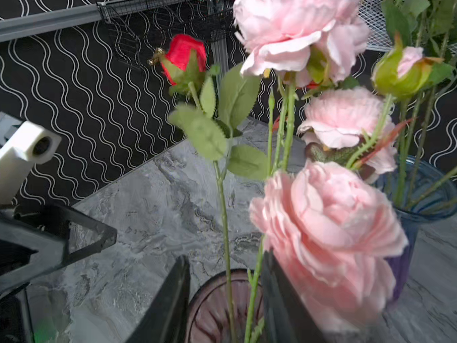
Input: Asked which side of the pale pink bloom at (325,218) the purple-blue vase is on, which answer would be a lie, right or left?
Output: left
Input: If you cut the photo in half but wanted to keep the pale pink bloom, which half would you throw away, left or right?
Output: left
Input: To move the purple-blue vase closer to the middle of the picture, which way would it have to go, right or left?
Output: left
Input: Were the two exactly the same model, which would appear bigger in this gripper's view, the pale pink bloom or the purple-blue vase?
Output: the pale pink bloom
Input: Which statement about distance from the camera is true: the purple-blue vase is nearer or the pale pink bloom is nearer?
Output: the pale pink bloom is nearer
